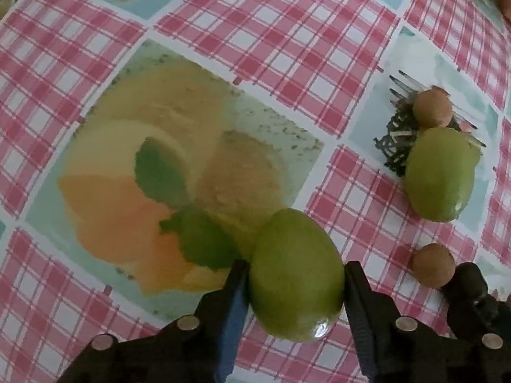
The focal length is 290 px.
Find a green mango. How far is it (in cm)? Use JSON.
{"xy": [297, 268], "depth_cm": 10.0}
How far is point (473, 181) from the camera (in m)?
0.138
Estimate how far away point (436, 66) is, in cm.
18.7
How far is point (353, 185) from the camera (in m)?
0.151
